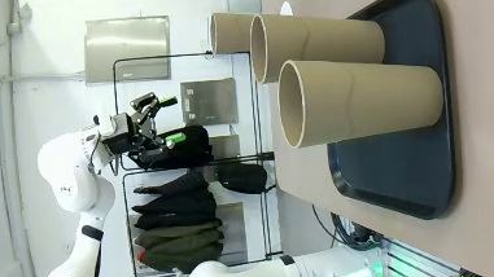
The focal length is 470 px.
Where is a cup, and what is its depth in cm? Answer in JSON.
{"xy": [280, 38], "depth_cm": 54.2}
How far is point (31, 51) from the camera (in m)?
3.600
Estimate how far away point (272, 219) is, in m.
4.416
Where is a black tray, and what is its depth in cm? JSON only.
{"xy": [401, 171], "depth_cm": 58.4}
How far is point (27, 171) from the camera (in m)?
3.643
